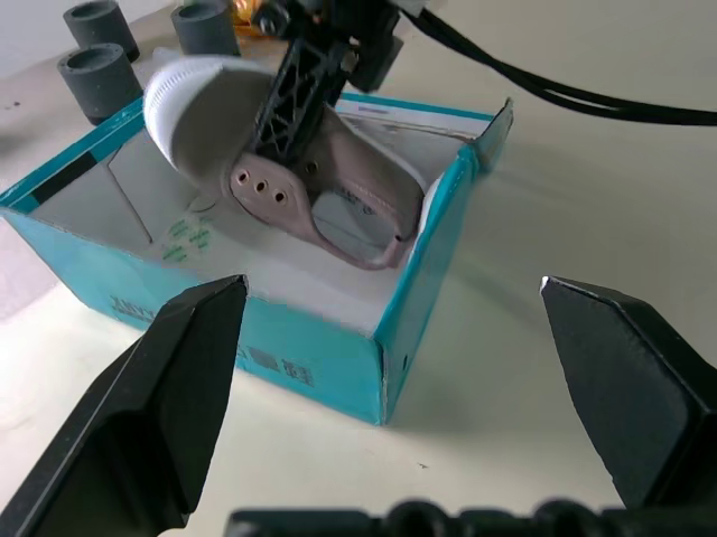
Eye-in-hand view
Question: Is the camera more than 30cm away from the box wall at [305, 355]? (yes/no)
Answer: no

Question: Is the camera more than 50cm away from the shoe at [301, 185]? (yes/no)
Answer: no

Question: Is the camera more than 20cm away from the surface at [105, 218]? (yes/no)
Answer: yes

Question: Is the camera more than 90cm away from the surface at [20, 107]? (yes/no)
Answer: no

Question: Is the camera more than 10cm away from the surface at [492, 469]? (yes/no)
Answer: yes

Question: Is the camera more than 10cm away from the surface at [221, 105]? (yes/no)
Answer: yes

